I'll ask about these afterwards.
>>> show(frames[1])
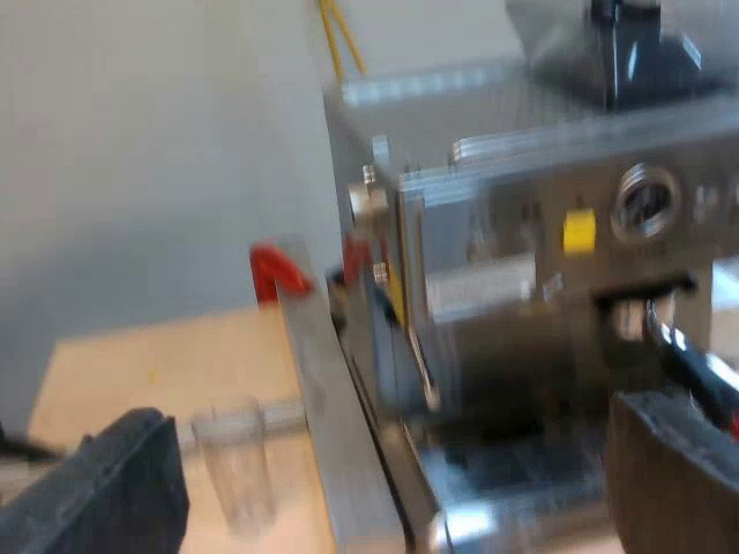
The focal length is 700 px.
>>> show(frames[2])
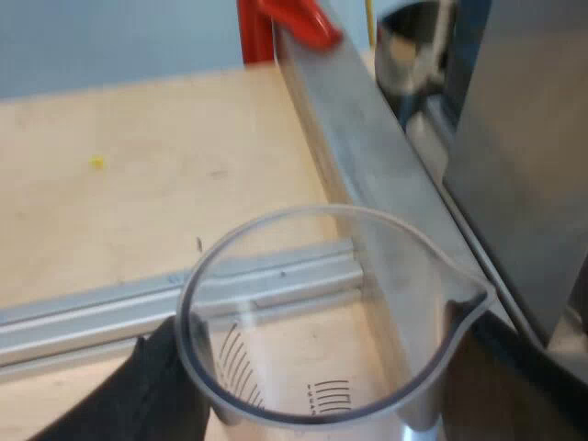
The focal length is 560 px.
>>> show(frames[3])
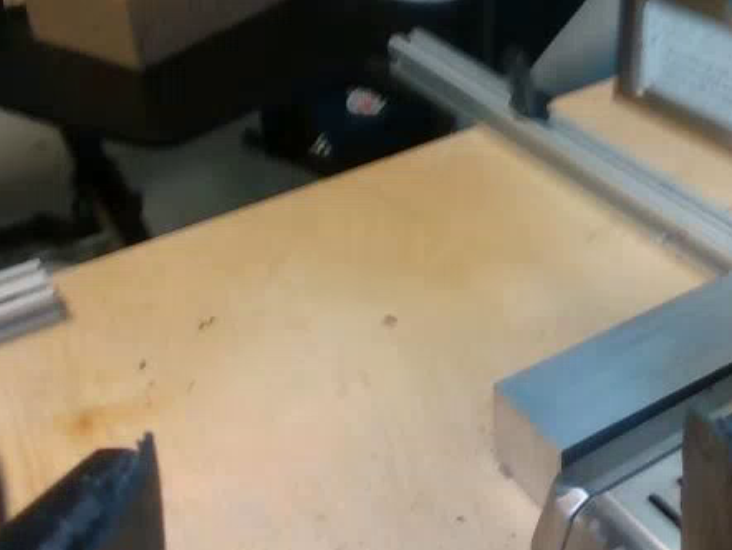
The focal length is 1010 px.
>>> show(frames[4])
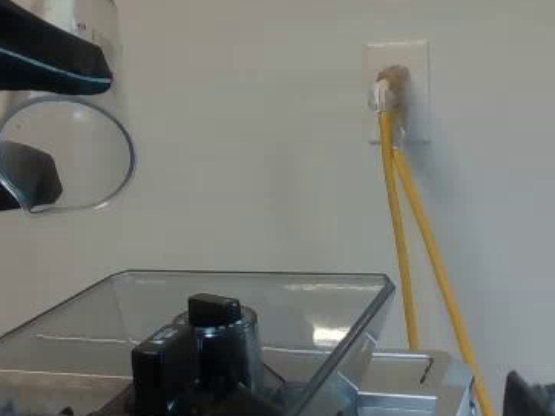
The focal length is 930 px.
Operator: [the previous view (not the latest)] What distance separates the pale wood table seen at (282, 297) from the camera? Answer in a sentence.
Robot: Relative to the camera, the pale wood table seen at (282, 297) sits at a depth of 60.8 centimeters.
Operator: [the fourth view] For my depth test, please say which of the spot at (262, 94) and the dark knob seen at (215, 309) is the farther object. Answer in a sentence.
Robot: Between the spot at (262, 94) and the dark knob seen at (215, 309), the greater distance from the camera belongs to the spot at (262, 94).
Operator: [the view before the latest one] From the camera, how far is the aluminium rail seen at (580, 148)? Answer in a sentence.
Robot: The aluminium rail seen at (580, 148) sits 66.9 centimeters from the camera.
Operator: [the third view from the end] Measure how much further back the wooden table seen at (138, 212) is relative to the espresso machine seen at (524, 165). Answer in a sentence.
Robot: Relative to the camera, the wooden table seen at (138, 212) is deeper than the espresso machine seen at (524, 165) by 13.8 centimeters.
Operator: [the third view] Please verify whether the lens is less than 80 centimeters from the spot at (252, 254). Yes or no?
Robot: yes
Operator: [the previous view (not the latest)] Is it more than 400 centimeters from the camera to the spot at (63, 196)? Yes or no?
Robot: no
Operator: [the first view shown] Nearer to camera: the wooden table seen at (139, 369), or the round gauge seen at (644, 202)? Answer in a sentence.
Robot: Of the wooden table seen at (139, 369) and the round gauge seen at (644, 202), the camera is closer to the round gauge.
